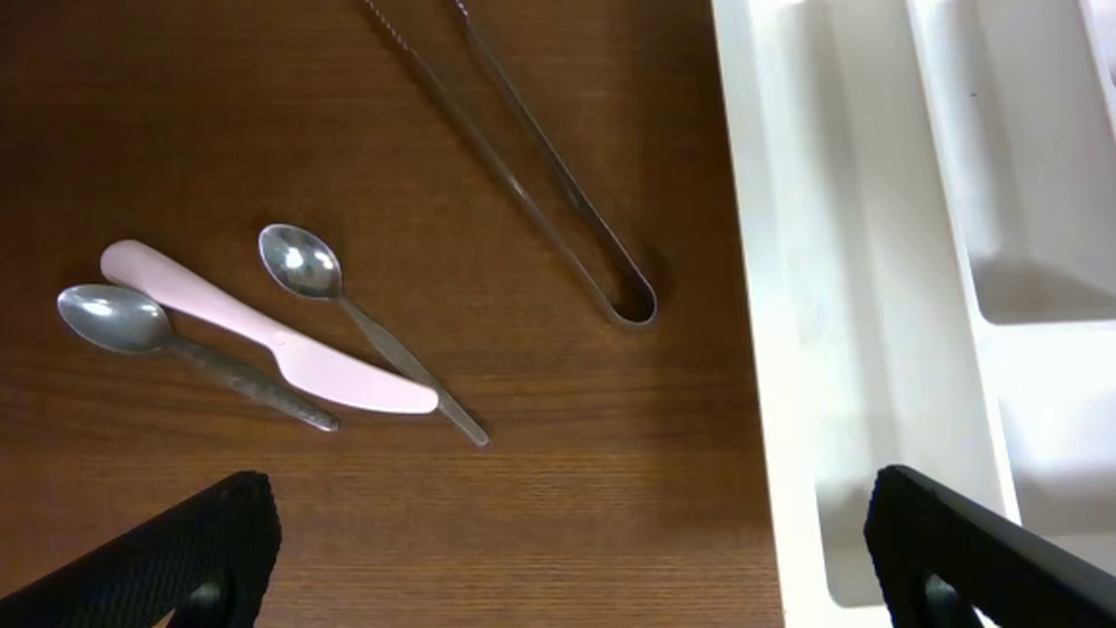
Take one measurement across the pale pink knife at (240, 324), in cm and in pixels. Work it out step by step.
True size ≈ 16.7 cm
Edge pixels: (104, 256), (414, 413)
Apparent size = √((414 − 104)² + (413 − 256)²) = 347 px
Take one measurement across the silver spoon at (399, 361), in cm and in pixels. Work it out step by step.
True size ≈ 13.9 cm
Edge pixels: (266, 228), (483, 445)
Apparent size = √((483 − 266)² + (445 − 228)²) = 307 px
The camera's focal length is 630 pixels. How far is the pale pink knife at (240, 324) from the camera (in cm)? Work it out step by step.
Distance = focal length × true size / apparent size = 630 × 16.7 / 347 = 30.3 cm
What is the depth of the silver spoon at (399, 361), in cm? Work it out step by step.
Distance = focal length × true size / apparent size = 630 × 13.9 / 307 = 28.5 cm
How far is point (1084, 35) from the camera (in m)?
0.29
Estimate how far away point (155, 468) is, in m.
0.28
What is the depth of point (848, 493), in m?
0.28
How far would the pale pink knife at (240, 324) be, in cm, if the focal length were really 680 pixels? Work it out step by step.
Distance = focal length × true size / apparent size = 680 × 16.7 / 347 = 32.7 cm
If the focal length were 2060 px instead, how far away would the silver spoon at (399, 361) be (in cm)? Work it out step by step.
Distance = focal length × true size / apparent size = 2060 × 13.9 / 307 = 93.3 cm
